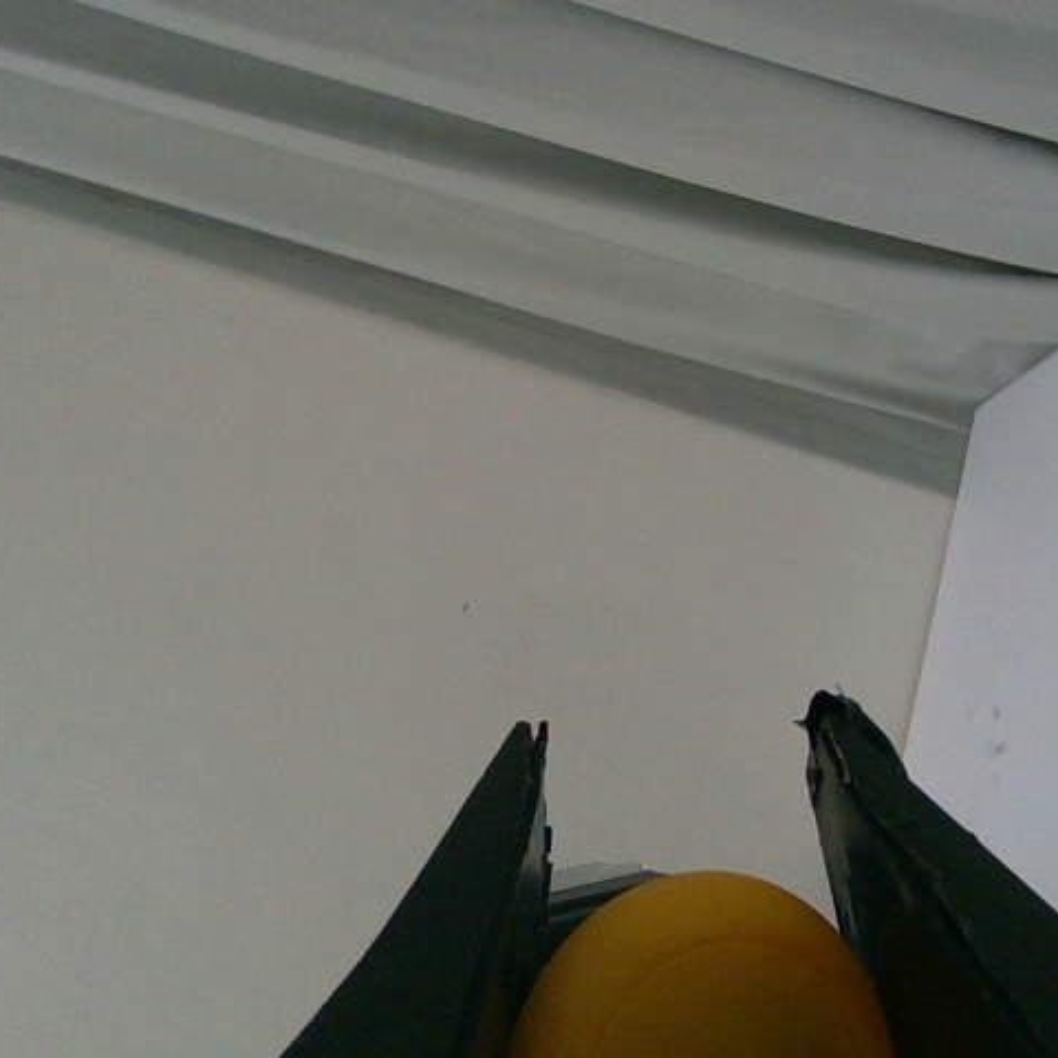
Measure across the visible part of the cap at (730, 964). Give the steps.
Actual size ≈ 2.8 cm
Opposite edges: (547, 964), (860, 964)
Size in the image = 860 − 547 = 313 px
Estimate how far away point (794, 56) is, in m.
0.458
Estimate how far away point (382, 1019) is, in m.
0.060
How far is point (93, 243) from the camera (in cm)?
85.2
